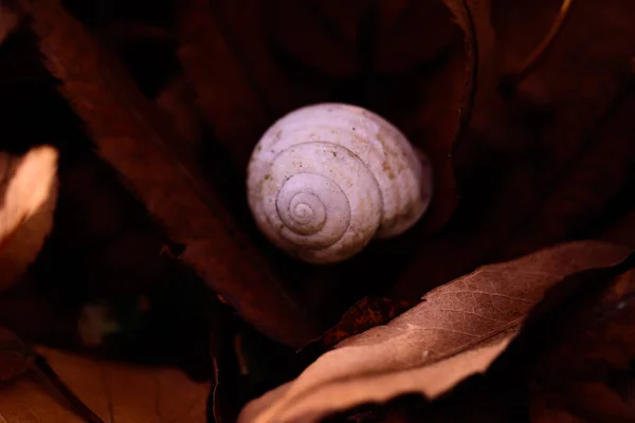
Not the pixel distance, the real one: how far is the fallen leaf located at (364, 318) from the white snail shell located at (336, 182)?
17 mm.
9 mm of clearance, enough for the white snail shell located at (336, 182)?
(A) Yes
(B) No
(B) No
